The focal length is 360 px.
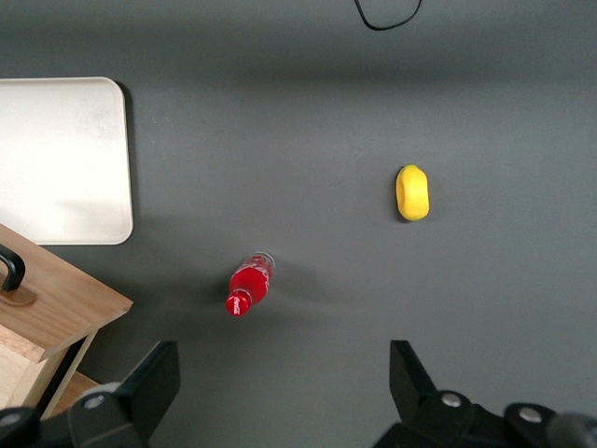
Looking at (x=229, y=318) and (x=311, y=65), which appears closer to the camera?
(x=311, y=65)

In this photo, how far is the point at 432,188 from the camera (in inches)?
23.04

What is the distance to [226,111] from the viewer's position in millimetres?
577

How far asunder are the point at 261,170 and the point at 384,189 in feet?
0.67

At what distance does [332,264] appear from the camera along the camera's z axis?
1.983 ft

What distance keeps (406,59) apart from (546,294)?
1.495 feet

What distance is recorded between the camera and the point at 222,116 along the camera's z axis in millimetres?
578

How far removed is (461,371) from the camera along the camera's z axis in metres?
0.62

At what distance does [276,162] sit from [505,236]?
15.63 inches

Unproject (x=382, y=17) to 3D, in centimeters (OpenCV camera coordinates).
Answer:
(12.4, -32.2, 55.5)

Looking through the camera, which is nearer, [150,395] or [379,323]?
[150,395]

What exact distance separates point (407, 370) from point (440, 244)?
1.709 feet

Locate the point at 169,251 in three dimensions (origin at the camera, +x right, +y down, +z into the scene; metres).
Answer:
(-0.227, 0.046, 0.609)

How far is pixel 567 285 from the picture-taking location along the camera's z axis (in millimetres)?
601

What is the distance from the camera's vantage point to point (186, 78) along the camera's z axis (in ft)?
1.88

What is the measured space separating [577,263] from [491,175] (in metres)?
0.21

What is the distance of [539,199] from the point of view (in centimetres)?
58.4

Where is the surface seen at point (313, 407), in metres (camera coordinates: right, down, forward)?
(0.020, 0.327, 0.638)

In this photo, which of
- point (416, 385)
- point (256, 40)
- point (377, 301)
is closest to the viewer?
point (416, 385)

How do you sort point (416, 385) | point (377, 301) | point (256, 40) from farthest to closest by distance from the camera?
point (377, 301)
point (256, 40)
point (416, 385)

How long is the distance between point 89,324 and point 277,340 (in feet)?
1.07

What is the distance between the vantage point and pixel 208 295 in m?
0.62

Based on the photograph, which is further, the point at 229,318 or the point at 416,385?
the point at 229,318
